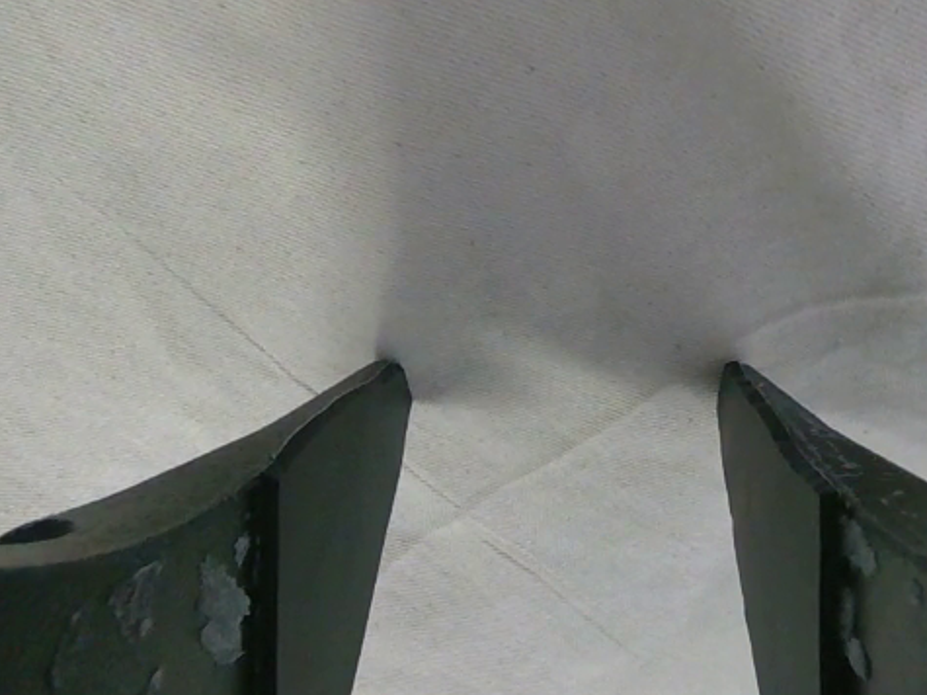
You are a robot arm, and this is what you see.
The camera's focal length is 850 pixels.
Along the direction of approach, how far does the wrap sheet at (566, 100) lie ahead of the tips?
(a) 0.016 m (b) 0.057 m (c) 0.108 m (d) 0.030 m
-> a
